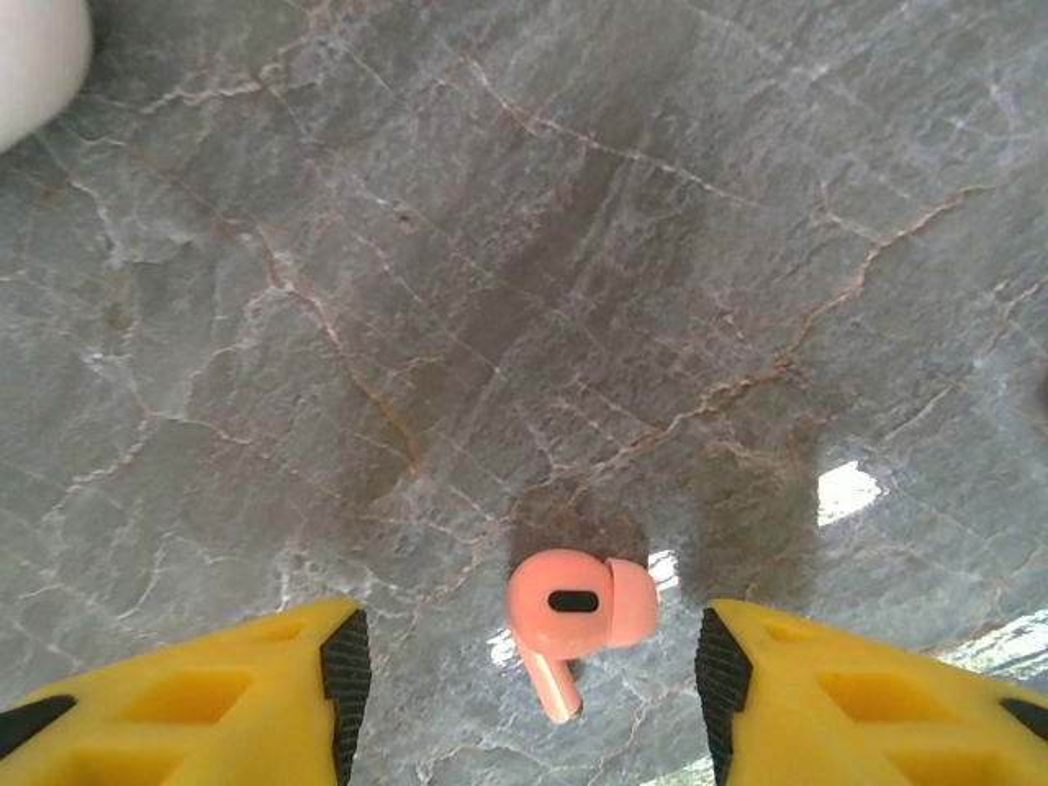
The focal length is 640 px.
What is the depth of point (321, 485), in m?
0.100
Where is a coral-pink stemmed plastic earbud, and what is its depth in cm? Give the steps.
Pixel: (577, 605)
Opposite edges: (516, 571), (602, 648)
Apparent size = √((602 − 516)² + (648 − 571)²) = 115 px
Actual size ≈ 1.6 cm
Depth = focal length × actual size ÷ apparent size = 640 × 1.6 ÷ 115 = 8.9 cm
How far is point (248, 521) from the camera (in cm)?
10.4
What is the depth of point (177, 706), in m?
0.070
